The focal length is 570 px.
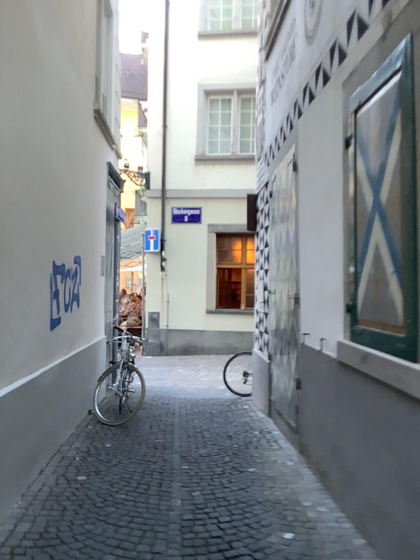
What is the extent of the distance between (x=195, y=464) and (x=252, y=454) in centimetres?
58

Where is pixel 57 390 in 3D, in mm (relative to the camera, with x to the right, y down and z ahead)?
(-1290, 930, 4763)

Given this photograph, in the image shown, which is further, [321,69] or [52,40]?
[52,40]

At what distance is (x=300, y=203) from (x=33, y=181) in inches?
85.8

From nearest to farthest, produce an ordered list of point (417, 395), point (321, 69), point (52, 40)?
point (417, 395)
point (321, 69)
point (52, 40)

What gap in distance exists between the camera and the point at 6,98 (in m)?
3.34

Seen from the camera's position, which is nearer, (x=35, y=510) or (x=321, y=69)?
(x=35, y=510)

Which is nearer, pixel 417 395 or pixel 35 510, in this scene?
pixel 417 395

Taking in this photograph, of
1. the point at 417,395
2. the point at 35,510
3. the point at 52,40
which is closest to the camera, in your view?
the point at 417,395

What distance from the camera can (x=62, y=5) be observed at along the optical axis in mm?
4726

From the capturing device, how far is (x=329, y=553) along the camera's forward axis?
9.77 feet

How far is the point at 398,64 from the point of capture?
2.70 metres

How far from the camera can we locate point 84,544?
302 centimetres

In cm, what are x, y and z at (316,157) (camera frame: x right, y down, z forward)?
(80, -92, 428)

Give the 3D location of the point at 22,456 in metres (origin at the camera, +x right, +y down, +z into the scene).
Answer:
(-1.24, 1.17, 3.72)

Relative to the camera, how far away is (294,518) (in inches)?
136

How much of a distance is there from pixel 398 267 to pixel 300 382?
7.63ft

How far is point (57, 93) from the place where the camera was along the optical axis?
4773 millimetres

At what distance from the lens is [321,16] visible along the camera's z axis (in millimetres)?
4090

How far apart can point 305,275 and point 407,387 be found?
6.96ft

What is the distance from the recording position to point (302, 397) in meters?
4.78

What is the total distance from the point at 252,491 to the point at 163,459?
968 mm

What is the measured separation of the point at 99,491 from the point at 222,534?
1.02m
